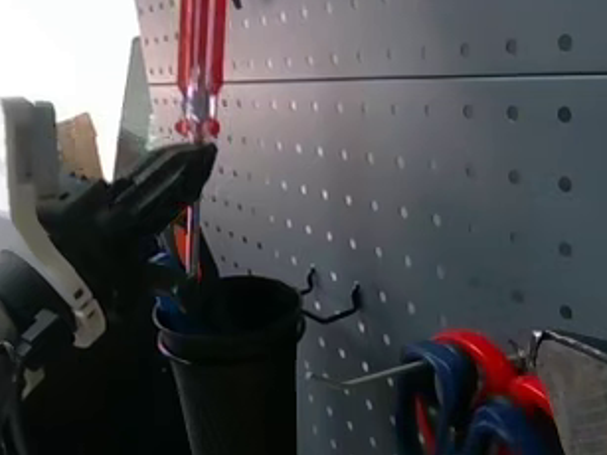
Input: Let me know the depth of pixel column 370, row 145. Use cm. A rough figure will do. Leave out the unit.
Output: 39
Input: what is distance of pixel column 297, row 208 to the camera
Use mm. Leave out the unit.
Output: 480
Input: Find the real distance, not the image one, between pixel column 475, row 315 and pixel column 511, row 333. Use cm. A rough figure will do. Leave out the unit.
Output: 2
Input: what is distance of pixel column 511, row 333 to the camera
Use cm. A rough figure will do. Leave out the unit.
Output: 33
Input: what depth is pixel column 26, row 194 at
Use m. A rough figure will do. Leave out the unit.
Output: 0.31
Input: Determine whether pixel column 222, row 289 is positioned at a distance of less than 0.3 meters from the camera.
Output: no
